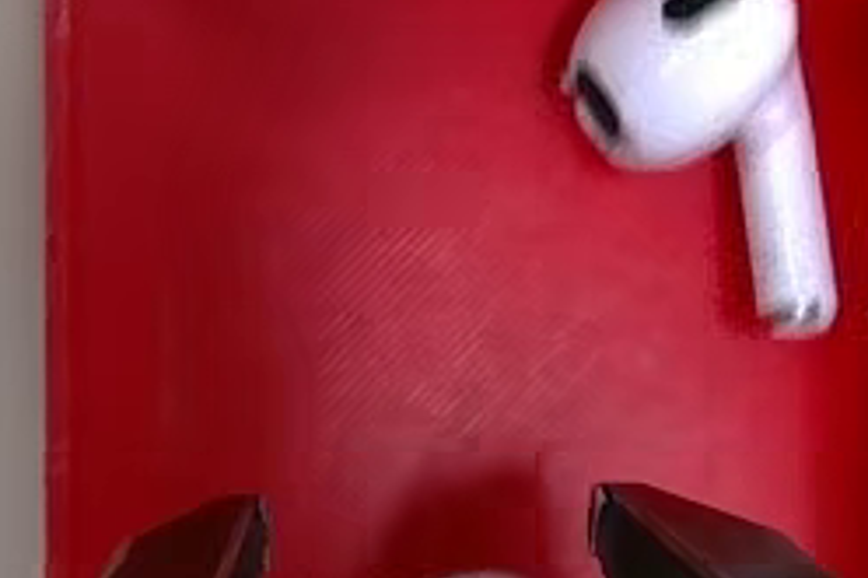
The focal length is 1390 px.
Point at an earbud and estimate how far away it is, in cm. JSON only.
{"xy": [684, 61], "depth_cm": 11.6}
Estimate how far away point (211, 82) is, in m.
0.122
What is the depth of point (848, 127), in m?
0.128
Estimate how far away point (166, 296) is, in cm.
12.3
